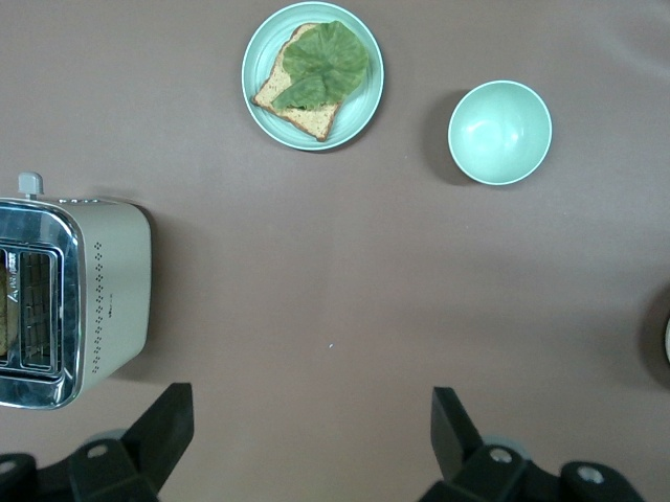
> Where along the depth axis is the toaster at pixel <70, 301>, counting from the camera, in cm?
46.2 centimeters.
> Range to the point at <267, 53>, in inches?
Its depth is about 22.5 inches.
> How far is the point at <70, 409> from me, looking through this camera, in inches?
I'd estimate 26.5 inches.
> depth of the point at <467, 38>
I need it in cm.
56.5 centimeters or so.
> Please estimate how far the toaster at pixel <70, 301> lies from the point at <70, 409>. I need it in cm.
Straight line: 32.7 centimeters.
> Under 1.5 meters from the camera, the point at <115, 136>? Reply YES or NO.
YES
